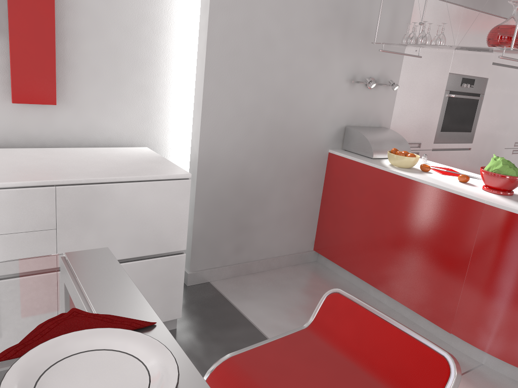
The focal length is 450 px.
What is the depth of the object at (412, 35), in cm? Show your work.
Endpoints: (413, 23), (410, 44)
Real span ≈ 13.7 cm
Span in pixels = √((413 − 410)² + (44 − 23)²) = 21 px
Distance = focal length × real span ÷ span in pixels = 450 × 13.7 ÷ 21 = 293.6 cm
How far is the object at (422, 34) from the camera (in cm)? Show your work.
Endpoints: (422, 21), (420, 44)
Real span ≈ 13.9 cm
Span in pixels = √((422 − 420)² + (44 − 21)²) = 23 px
Distance = focal length × real span ÷ span in pixels = 450 × 13.9 ÷ 23 = 272.0 cm
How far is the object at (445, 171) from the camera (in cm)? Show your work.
Endpoints: (431, 169), (460, 173)
Real span ≈ 19.2 cm
Span in pixels = √((460 − 431)² + (173 − 169)²) = 29 px
Distance = focal length × real span ÷ span in pixels = 450 × 19.2 ÷ 29 = 297.9 cm
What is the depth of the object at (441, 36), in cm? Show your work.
Endpoints: (442, 23), (440, 45)
Real span ≈ 13.7 cm
Span in pixels = √((442 − 440)² + (45 − 23)²) = 22 px
Distance = focal length × real span ÷ span in pixels = 450 × 13.7 ÷ 22 = 280.2 cm
